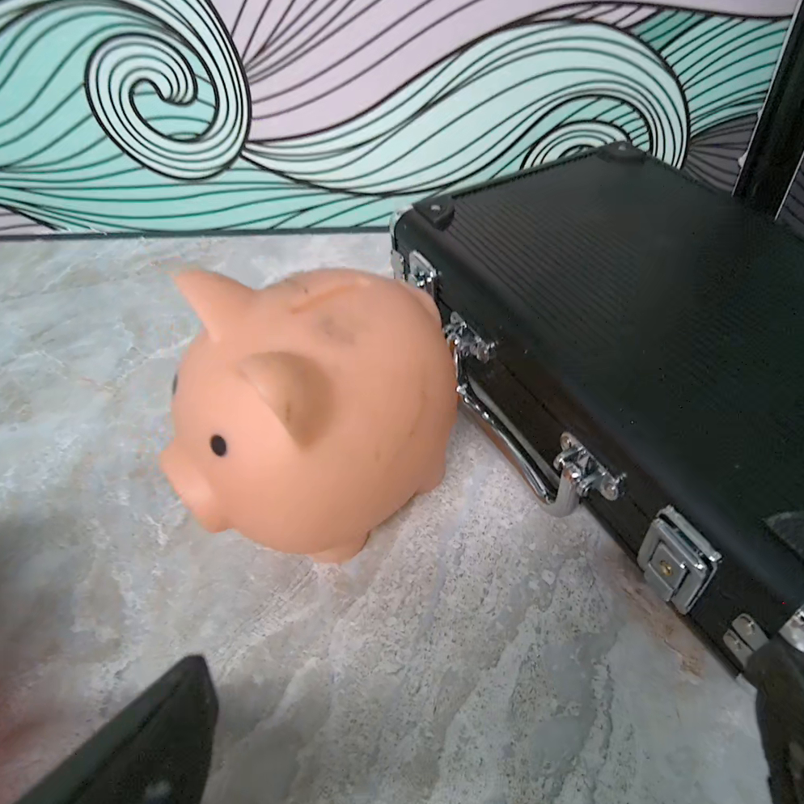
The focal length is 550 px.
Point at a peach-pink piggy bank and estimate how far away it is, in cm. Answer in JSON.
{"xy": [315, 394], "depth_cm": 19.1}
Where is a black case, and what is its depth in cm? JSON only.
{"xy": [774, 421], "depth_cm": 23.8}
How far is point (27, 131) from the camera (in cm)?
41.2
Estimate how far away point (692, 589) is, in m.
0.211
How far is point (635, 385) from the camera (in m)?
0.250
